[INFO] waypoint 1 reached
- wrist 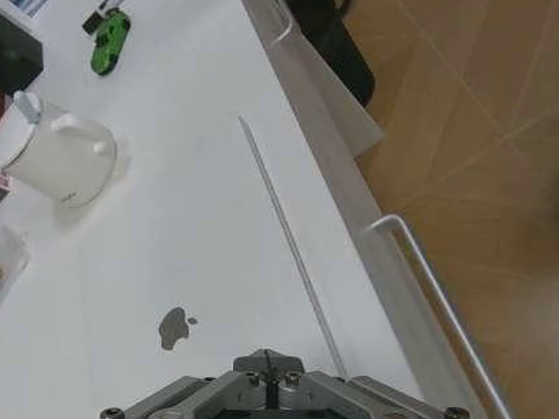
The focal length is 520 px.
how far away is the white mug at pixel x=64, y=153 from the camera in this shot 0.491 metres
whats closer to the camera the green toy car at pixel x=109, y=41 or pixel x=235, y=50 pixel x=235, y=50
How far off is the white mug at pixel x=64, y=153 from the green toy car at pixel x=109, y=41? 0.193 metres
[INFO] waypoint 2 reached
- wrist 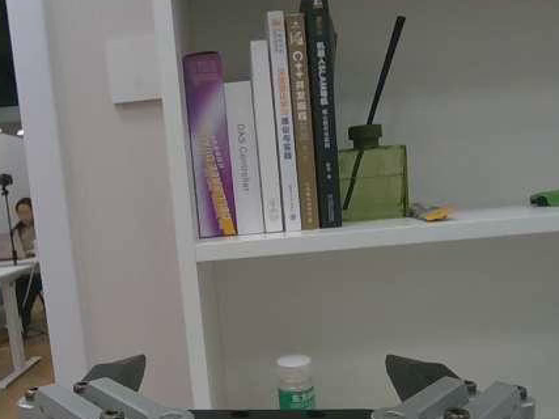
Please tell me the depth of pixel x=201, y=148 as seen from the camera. 0.578 metres
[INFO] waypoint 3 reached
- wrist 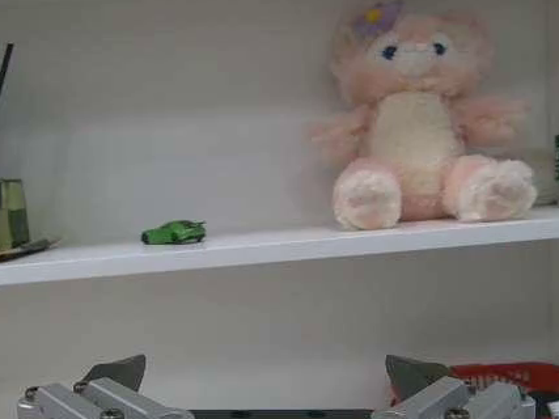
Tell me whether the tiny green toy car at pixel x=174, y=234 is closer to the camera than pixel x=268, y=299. yes
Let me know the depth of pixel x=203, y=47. 0.712 metres
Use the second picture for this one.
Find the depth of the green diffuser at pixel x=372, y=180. 0.647 metres
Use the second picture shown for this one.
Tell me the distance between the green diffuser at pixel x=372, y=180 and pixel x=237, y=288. 0.264 metres
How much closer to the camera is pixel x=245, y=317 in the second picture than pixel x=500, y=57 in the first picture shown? 0.511 metres
